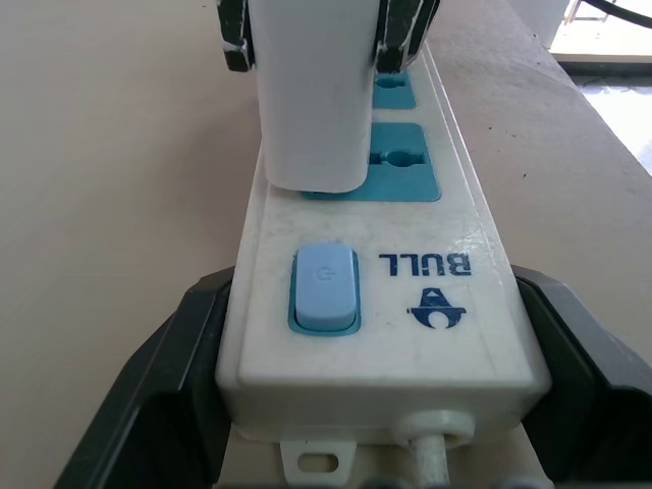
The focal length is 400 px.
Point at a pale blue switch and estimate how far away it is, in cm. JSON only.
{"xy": [324, 287], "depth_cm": 7.4}
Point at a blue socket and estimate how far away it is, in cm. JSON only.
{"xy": [410, 181], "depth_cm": 9.7}
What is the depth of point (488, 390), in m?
0.068
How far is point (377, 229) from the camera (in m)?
0.087
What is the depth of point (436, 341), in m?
0.072
